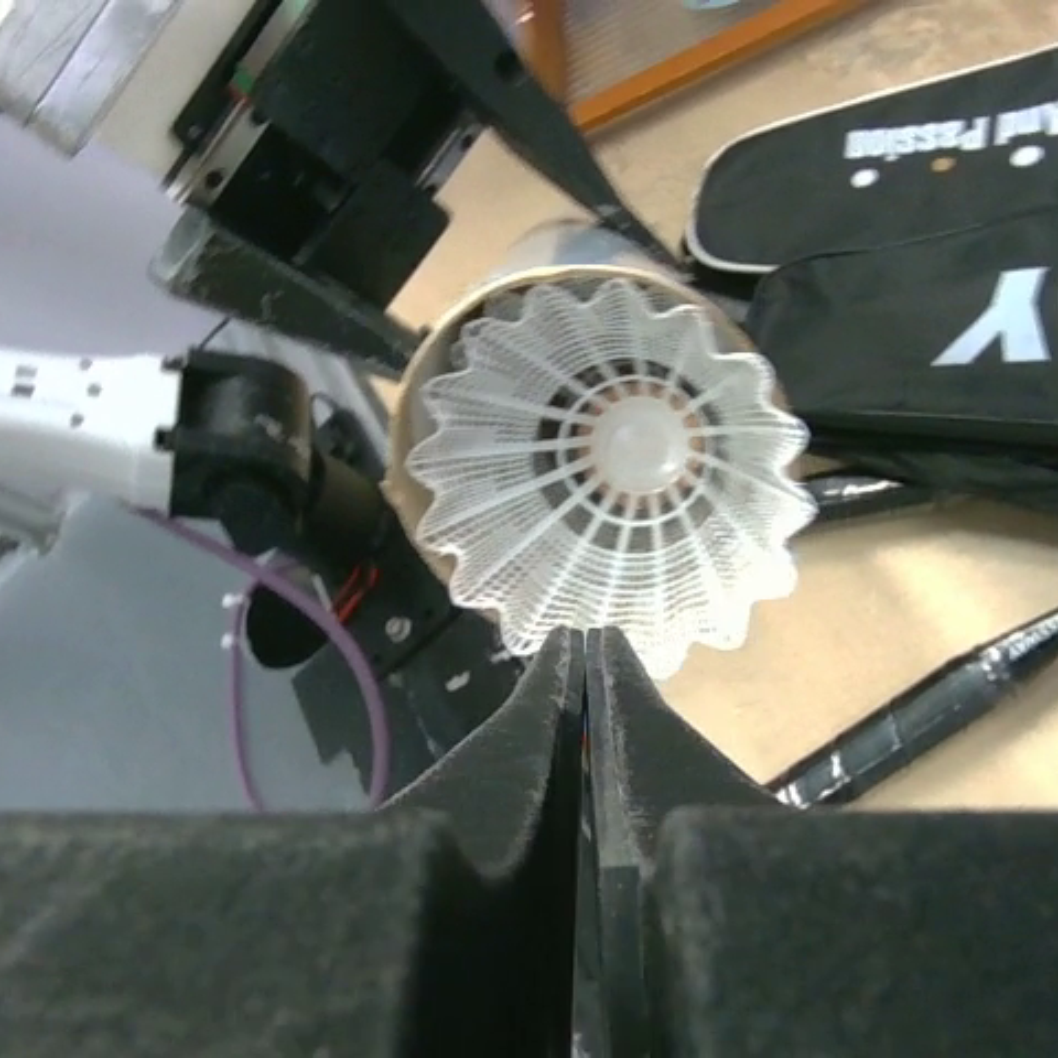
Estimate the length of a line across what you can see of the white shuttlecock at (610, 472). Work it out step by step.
Actual size ≈ 6.4 cm
Endpoints: (421, 439), (814, 509)
Apparent size = √((814 − 421)² + (509 − 439)²) = 399 px
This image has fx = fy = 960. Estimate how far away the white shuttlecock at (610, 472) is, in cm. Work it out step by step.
Distance from the camera = focal length × actual size / apparent size = 960 × 6.4 / 399 = 15.4 cm
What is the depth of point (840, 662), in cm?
41.4
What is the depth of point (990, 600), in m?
0.39
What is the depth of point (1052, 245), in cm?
41.6
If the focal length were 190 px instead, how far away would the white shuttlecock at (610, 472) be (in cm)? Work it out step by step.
Distance from the camera = focal length × actual size / apparent size = 190 × 6.4 / 399 = 3.0 cm
